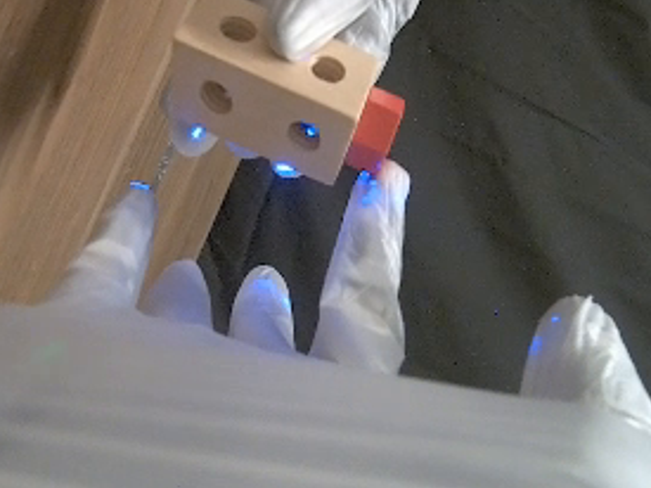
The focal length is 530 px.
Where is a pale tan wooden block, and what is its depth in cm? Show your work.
Pixel: (256, 95)
Endpoints: (174, 43), (356, 123)
Apparent size = √((356 - 174)² + (123 - 43)²) = 199 px
True size ≈ 5.9 cm
Depth = focal length × true size / apparent size = 530 × 5.9 / 199 = 15.7 cm
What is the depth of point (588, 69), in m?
0.75
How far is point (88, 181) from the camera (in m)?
0.36
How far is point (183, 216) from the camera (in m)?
0.59
